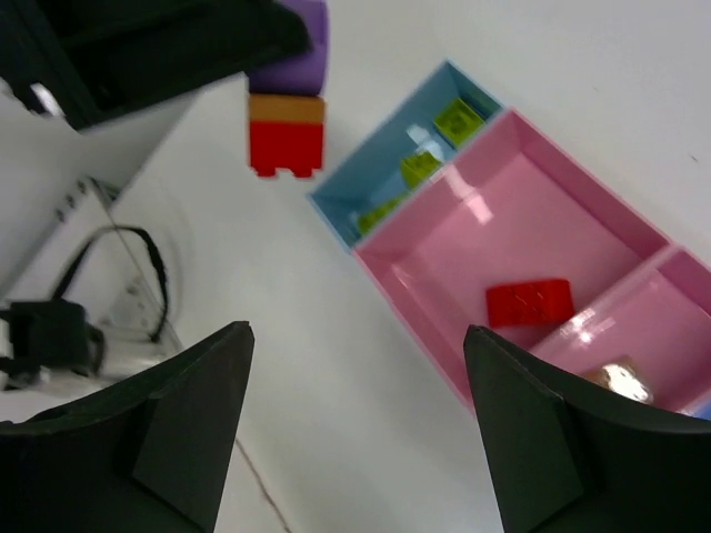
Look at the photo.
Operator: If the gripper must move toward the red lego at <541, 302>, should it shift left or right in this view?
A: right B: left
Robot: A
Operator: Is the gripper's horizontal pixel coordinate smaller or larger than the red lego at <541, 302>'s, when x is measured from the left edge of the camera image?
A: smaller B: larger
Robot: A
